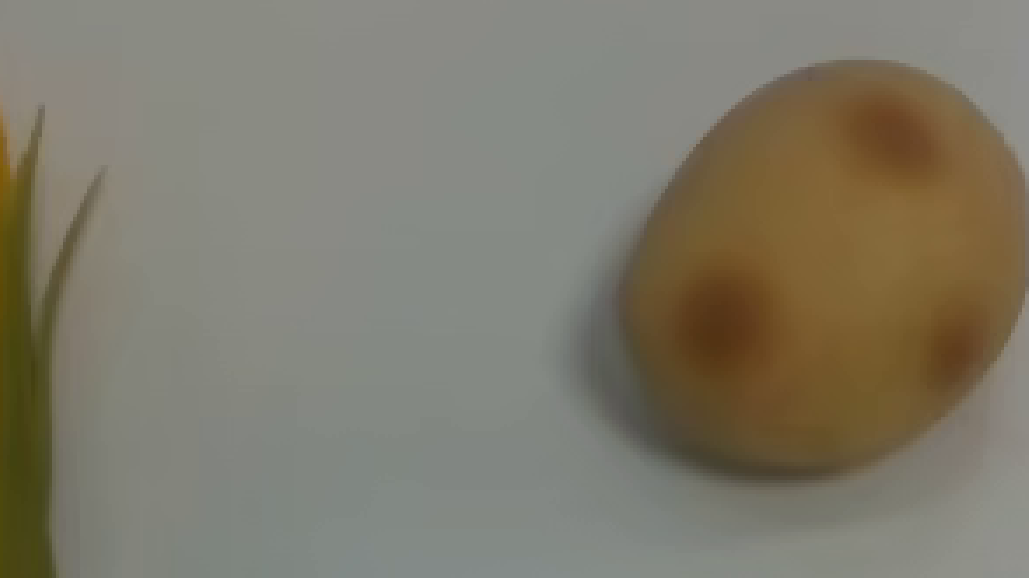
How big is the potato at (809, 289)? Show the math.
Actual size ≈ 7.5 cm
Edge pixels: (673, 427), (982, 117)
Apparent size = √((982 − 673)² + (427 − 117)²) = 438 px
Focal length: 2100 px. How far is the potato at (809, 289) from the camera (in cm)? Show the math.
Depth = focal length × actual size ÷ apparent size = 2100 × 7.5 ÷ 438 = 36.0 cm
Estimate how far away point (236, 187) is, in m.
0.431
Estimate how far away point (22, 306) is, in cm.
39.7
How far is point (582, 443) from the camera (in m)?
0.399
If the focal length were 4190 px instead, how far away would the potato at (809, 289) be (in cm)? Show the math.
Depth = focal length × actual size ÷ apparent size = 4190 × 7.5 ÷ 438 = 71.7 cm
